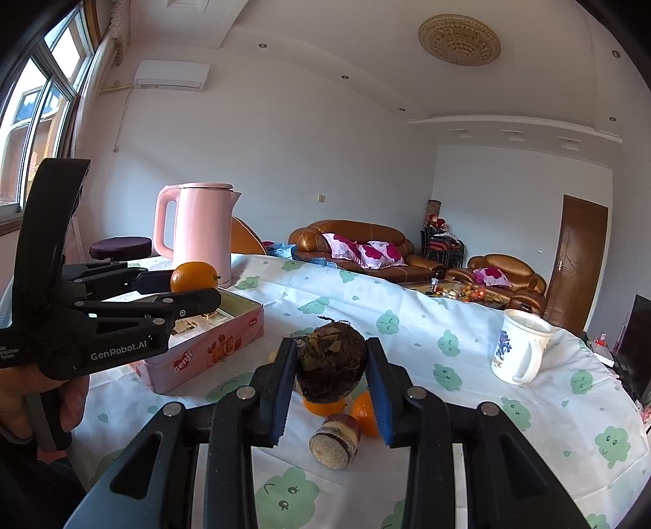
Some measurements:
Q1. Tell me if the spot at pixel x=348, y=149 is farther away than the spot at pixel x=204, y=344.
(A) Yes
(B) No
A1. (A)

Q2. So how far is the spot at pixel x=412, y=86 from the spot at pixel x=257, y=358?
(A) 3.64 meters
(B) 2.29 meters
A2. (A)

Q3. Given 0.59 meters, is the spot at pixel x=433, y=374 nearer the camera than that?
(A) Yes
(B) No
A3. (A)

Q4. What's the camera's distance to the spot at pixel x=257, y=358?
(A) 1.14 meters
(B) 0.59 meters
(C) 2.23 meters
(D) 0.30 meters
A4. (D)

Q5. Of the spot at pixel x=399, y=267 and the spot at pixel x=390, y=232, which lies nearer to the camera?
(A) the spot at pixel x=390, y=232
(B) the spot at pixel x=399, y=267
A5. (B)

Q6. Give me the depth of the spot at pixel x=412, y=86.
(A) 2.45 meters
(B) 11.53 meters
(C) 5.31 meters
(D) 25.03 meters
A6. (A)

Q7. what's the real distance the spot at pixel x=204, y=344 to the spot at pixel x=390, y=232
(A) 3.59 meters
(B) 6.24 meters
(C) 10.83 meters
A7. (A)

